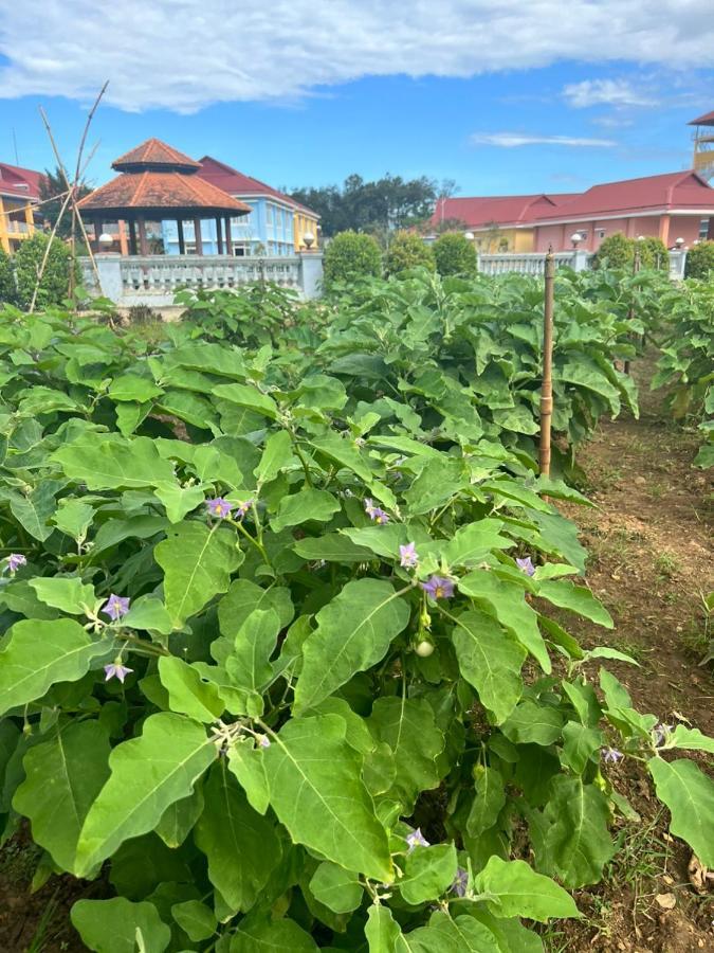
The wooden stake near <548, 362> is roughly 0.04 m across.
